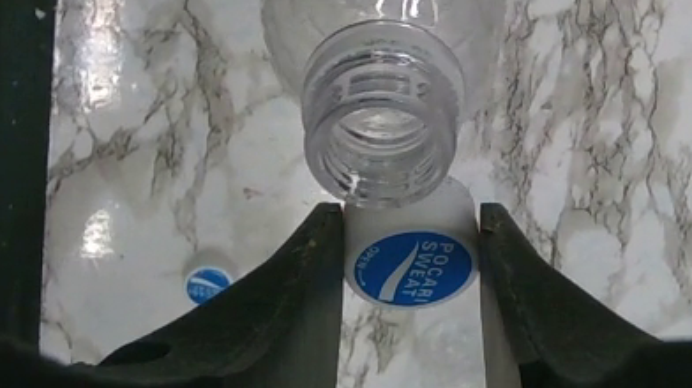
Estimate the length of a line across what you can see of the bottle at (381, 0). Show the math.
True span ~ 5.5 cm
Edge pixels: (263, 0), (503, 0)
Span in pixels = 503 - 263 = 240 px
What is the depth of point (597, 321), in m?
0.08
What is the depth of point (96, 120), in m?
0.37
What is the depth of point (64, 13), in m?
0.35
